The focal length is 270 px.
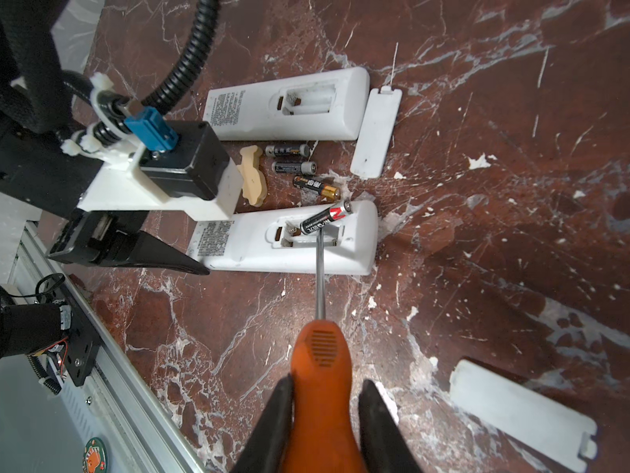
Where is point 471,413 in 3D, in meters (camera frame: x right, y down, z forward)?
(0.092, 0.097, 0.152)

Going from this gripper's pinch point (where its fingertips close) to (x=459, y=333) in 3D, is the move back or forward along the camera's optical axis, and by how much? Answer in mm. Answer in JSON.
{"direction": "forward", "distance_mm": 66}

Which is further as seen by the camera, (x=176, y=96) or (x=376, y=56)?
(x=376, y=56)

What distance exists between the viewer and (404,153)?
0.627 ft

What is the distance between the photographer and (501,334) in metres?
0.150

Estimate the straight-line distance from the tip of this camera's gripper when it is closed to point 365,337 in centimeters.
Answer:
10.2

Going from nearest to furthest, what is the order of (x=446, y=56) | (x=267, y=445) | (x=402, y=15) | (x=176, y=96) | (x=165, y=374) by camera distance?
(x=267, y=445), (x=176, y=96), (x=446, y=56), (x=402, y=15), (x=165, y=374)

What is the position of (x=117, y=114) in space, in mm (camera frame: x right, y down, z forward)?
(-87, -51, 122)

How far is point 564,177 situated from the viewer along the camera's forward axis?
0.472ft

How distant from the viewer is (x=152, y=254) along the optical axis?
19.1cm

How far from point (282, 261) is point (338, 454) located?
0.146m

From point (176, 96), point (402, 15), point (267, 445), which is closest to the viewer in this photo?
point (267, 445)

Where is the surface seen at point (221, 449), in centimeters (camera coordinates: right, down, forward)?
(-8.4, 18.0, 24.2)

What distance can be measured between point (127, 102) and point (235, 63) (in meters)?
0.217

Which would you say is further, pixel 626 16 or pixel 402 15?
pixel 402 15

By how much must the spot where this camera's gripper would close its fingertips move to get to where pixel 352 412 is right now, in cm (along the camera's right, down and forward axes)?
(2.5, 6.5, 9.2)

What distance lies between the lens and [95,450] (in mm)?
324

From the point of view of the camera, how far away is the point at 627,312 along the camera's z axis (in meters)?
0.125

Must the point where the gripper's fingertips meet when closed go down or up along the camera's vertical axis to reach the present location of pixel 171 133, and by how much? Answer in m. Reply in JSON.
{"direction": "up", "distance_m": 0.098}

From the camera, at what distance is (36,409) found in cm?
44.2

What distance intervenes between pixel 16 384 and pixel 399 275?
28.21 inches

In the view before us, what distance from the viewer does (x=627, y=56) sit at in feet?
0.450

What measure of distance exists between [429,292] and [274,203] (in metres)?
0.148

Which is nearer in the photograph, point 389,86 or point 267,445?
point 267,445

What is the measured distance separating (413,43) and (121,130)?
0.653ft

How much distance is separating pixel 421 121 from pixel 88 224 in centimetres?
22.3

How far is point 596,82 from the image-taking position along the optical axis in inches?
5.59
